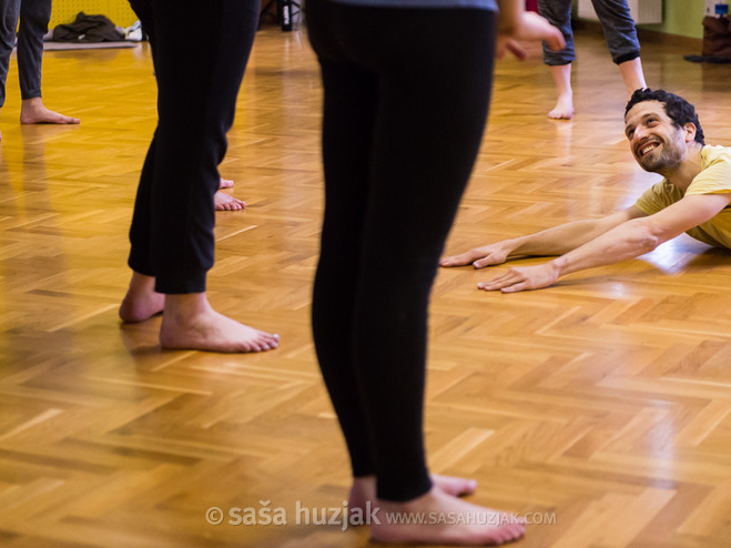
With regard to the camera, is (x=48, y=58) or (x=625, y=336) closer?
(x=625, y=336)

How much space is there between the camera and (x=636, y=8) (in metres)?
8.88

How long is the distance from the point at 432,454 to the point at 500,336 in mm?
571

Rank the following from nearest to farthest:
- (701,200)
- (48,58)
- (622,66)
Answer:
(701,200) < (622,66) < (48,58)

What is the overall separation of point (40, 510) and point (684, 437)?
87cm

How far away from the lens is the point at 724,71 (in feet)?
22.0

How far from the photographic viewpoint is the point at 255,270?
105 inches

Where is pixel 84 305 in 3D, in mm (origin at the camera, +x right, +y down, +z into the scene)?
(-566, 64, 2411)

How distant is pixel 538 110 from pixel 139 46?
5198mm

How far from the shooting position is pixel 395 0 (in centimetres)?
110

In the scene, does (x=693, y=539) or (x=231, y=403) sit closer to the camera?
(x=693, y=539)

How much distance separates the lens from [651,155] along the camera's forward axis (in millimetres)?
2661

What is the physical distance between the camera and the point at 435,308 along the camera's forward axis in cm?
233

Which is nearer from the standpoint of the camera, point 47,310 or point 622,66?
point 47,310

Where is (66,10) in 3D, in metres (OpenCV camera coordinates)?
(-2.60, -2.28, 10.36)

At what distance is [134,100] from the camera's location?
588 cm

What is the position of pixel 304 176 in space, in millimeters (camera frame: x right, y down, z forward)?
(-192, -305, 3752)

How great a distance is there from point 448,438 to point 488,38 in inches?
28.0

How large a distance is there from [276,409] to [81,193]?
6.44ft

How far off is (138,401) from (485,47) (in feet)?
3.17

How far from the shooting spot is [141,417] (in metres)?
1.79

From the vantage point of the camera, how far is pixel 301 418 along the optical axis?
5.79ft

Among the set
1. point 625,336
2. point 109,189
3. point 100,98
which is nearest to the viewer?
point 625,336
